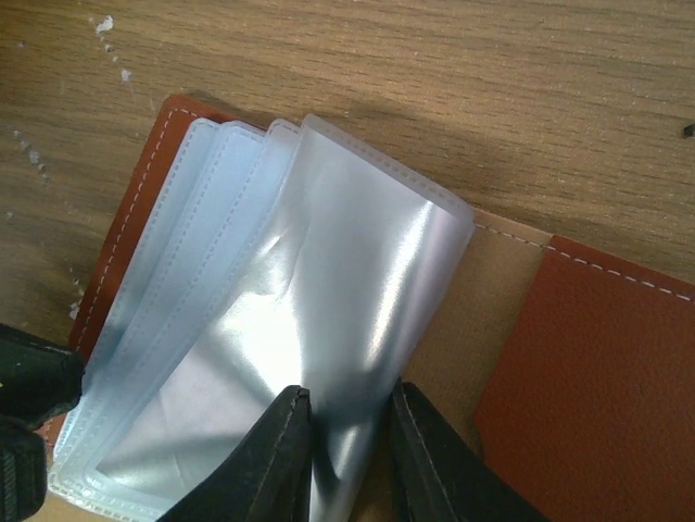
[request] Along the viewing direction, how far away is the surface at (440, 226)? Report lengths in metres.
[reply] 0.085
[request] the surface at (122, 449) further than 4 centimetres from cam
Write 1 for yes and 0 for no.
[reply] 1
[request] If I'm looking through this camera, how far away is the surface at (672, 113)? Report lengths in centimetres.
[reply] 9.0
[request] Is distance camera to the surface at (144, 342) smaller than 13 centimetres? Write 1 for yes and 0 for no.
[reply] 1
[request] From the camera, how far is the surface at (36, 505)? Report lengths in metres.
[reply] 0.071
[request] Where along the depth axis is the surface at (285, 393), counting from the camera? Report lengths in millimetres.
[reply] 86
